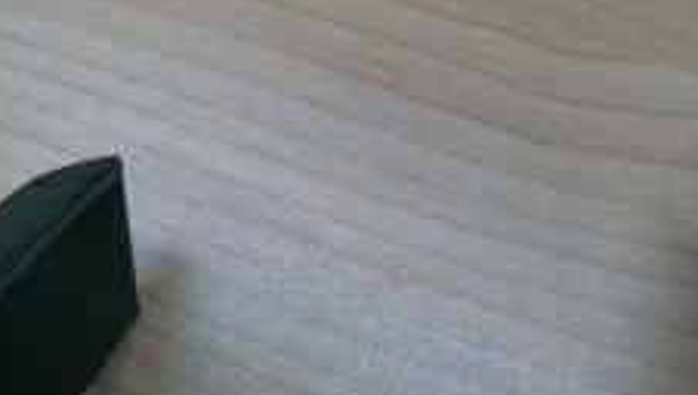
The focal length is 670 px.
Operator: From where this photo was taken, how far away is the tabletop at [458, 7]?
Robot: Roughly 120 millimeters from the viewpoint.
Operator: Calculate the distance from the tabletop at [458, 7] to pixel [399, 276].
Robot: About 51 millimeters.
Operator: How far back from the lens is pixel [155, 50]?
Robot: Around 118 millimeters.
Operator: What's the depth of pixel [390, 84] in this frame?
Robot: Maybe 114 millimeters.
